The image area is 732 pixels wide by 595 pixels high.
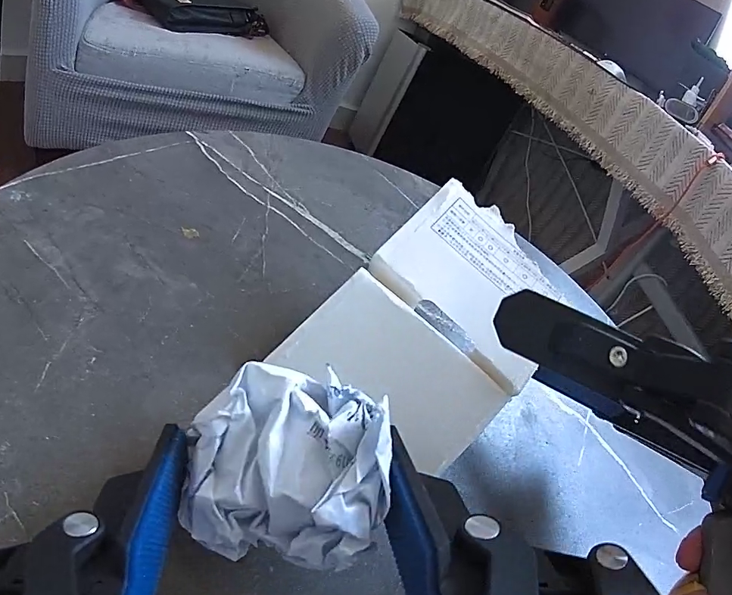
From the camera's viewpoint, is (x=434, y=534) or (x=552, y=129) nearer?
(x=434, y=534)

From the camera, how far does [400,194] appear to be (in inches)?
12.36

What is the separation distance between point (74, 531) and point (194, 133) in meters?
0.244

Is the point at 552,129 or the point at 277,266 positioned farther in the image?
the point at 552,129

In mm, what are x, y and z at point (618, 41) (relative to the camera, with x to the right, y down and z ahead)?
(844, -803, 1161)

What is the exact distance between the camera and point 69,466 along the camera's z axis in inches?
4.17

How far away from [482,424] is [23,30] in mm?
1611

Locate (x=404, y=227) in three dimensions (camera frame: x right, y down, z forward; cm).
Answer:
(1.5, -2.7, 18.1)

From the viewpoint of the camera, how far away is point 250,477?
0.096m

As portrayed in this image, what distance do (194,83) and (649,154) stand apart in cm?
90.5

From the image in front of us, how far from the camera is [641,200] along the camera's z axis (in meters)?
0.772

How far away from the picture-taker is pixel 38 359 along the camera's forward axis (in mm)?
122

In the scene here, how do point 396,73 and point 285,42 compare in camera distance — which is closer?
point 285,42

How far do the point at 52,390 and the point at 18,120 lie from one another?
1.310 metres

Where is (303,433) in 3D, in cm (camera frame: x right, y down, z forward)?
(-1.4, 3.2, 10.6)

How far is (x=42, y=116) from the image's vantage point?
0.722m

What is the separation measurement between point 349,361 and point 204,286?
67 mm

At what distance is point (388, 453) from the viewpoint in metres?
0.106

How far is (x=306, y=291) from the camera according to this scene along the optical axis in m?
0.203

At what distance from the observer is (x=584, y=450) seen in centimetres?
22.2

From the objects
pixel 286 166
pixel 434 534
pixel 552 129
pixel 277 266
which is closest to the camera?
pixel 434 534

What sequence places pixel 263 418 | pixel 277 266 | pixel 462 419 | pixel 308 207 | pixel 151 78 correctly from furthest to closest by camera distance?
pixel 151 78 > pixel 308 207 > pixel 277 266 > pixel 462 419 > pixel 263 418

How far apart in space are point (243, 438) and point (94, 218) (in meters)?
0.132
